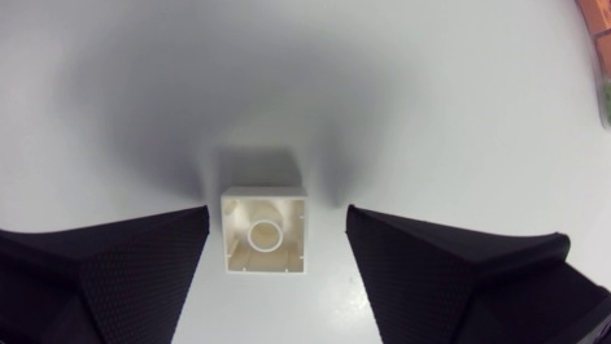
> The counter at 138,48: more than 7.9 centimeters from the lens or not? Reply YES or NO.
YES
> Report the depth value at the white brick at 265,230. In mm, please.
roughly 109 millimeters
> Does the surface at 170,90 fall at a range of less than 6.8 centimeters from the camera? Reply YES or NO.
NO
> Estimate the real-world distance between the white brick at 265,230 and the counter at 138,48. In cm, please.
roughly 10.2 centimeters
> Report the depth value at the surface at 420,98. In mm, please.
roughly 124 millimeters
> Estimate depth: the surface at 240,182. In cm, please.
roughly 12.5 centimeters
